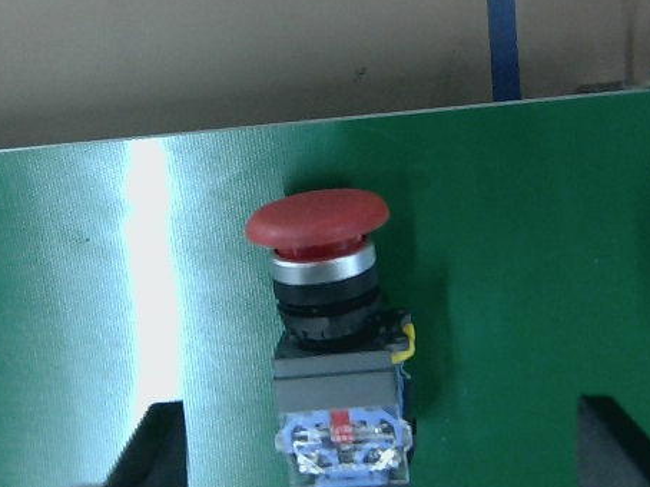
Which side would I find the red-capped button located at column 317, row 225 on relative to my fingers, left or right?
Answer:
left
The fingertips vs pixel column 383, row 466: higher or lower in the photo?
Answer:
higher
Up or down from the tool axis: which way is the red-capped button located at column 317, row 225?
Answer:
up
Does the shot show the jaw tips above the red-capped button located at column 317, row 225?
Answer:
no
